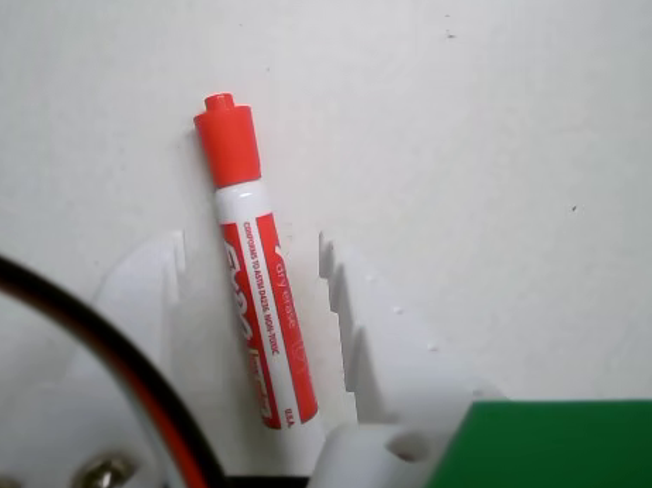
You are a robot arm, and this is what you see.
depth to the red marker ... 0.16 meters.
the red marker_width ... 0.02 meters.
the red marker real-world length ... 0.11 meters.
